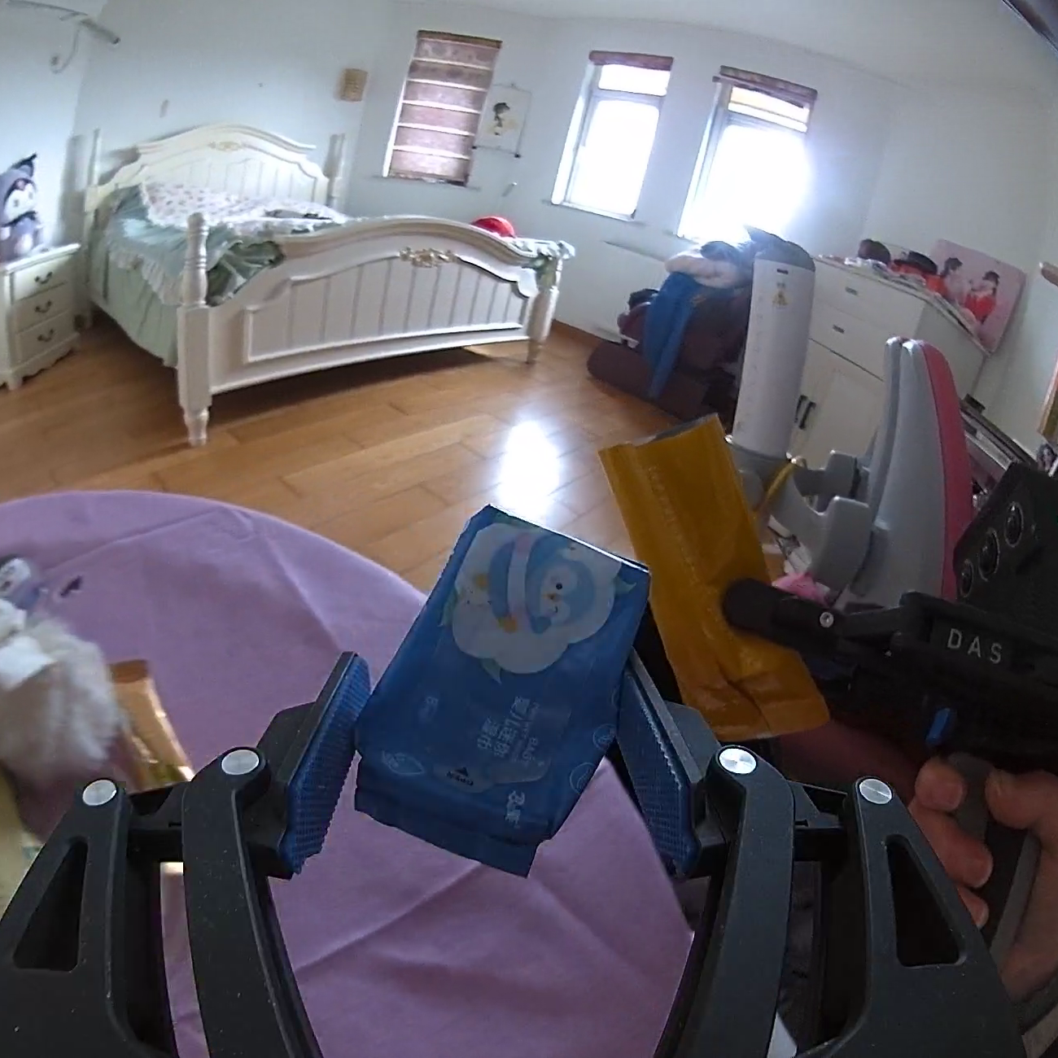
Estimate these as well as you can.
- required jaw opening for the blue tissue pack near (488, 721): 5.3 centimetres
- the white post near (194, 317) depth value: 113.4 centimetres
- estimated 3D distance, the blue tissue pack near (488, 721) to the white post near (194, 317): 146.8 centimetres
